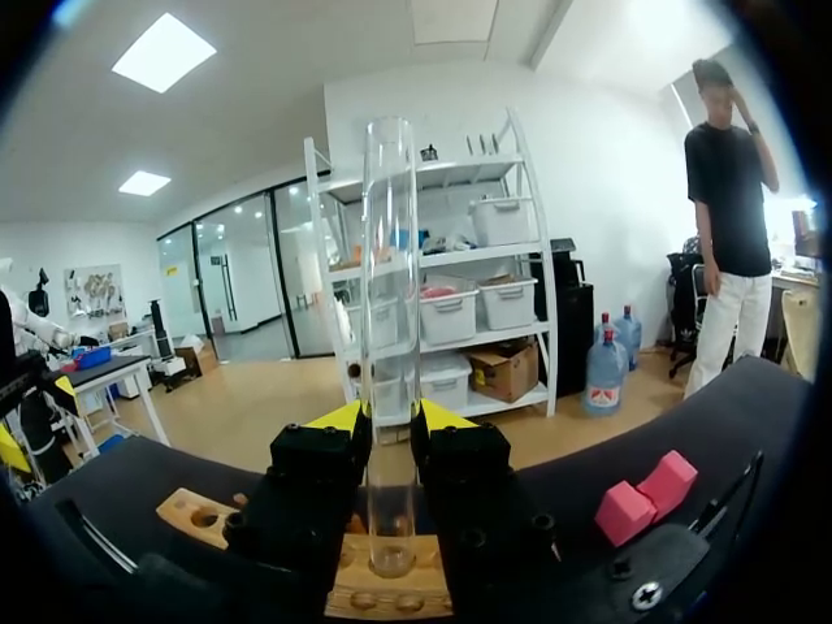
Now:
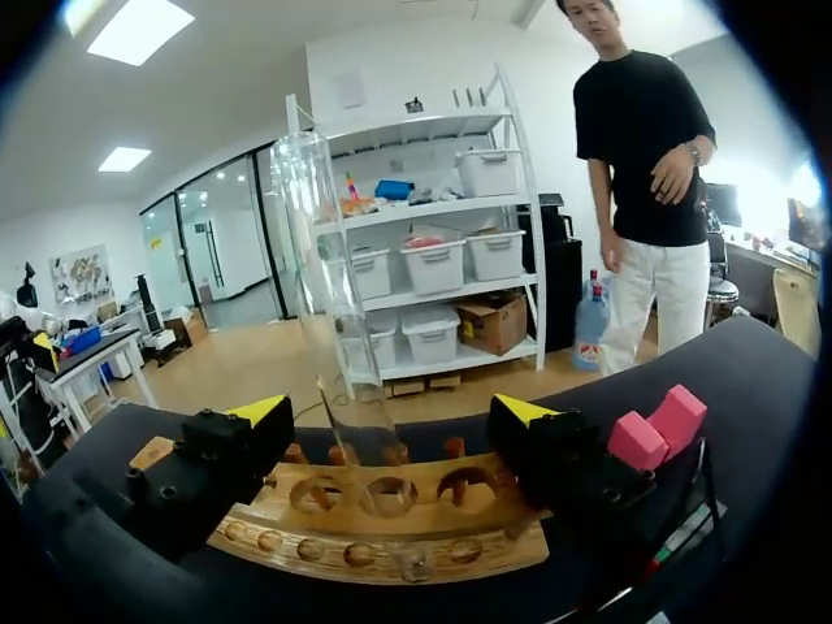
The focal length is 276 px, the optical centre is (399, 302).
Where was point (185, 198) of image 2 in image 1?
[202, 229]
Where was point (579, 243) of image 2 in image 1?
[590, 288]
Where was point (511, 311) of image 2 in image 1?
[523, 359]
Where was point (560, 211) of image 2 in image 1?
[572, 256]
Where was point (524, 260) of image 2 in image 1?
[536, 308]
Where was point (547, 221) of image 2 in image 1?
[560, 267]
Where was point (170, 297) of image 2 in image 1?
[183, 325]
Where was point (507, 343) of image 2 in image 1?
[518, 391]
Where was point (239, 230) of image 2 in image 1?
[255, 266]
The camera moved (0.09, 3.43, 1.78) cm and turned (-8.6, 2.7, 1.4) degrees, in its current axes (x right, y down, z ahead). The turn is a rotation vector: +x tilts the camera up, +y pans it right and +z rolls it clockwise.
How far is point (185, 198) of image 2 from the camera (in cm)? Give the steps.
Same point in image 1: (202, 229)
Lens distortion: too large to triangulate
Depth ≈ 310.6 cm
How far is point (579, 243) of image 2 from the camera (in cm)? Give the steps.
Same point in image 1: (590, 288)
Lens distortion: too large to triangulate
Depth ≈ 136.9 cm
